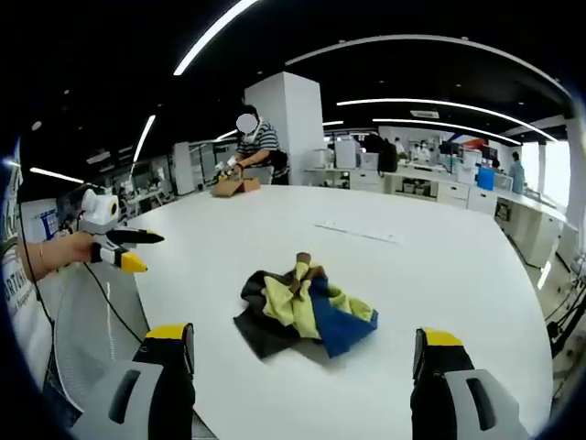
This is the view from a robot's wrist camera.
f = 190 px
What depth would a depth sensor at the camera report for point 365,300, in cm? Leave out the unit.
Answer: 32.3
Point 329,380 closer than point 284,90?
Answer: Yes
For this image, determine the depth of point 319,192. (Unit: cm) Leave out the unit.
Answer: 112.2
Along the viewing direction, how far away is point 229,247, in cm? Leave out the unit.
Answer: 56.4
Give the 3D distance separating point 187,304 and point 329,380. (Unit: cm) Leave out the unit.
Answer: 30.7
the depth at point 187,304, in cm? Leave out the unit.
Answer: 33.3
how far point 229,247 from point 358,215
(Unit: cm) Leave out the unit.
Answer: 47.9
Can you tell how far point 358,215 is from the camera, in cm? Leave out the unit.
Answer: 72.1
